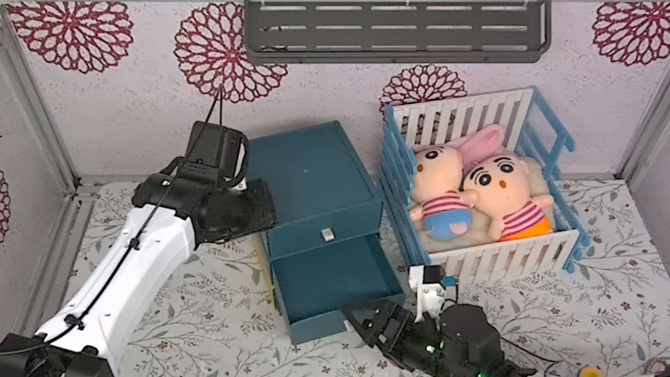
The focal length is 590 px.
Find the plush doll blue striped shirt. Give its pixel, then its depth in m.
(448, 218), 1.034 m
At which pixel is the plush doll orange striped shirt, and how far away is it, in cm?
(500, 187), 102.6 cm
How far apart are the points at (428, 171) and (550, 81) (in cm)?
31.1
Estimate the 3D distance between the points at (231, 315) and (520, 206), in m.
0.542
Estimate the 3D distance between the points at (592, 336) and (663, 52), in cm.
53.7
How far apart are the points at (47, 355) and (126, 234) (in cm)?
13.6
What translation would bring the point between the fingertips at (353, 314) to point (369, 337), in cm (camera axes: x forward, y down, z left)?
-9.2, 1.9, -1.5
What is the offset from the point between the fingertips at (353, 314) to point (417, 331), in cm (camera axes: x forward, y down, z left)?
-8.1, 1.2, -8.0
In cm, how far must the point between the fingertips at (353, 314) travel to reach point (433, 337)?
13.8
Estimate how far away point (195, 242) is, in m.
0.627
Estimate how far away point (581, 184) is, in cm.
123.7
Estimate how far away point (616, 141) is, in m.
1.231
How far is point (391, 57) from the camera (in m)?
0.970
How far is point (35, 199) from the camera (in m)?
1.155
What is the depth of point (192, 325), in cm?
101.9
